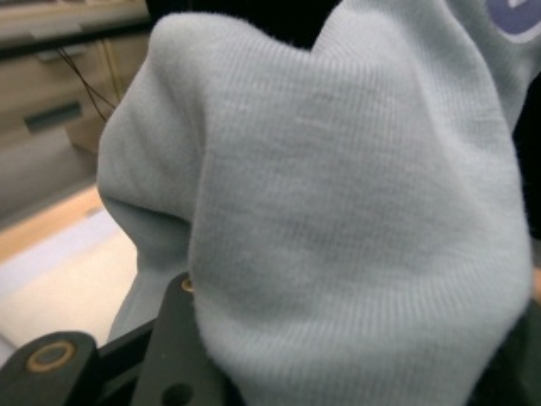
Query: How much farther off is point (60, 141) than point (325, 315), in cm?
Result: 201.1 centimetres
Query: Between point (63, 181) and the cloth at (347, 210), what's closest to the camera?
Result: The cloth at (347, 210)
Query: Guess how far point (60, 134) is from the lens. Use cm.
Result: 213.4 centimetres
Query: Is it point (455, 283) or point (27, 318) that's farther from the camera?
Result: Point (27, 318)
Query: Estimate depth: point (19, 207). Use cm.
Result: 157.9 centimetres
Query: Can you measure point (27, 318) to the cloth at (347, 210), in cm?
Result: 42.1 centimetres
